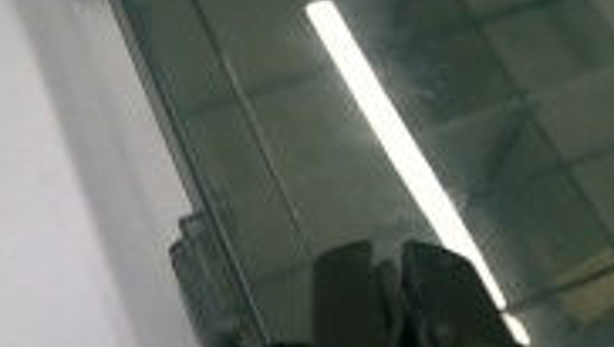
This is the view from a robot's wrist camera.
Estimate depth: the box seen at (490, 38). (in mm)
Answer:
202
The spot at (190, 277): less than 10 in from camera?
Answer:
Yes.
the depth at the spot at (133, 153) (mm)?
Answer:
181
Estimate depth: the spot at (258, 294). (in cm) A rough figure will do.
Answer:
10
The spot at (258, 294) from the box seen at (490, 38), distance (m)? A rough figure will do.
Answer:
0.13
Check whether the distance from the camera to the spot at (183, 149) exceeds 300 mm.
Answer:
No.
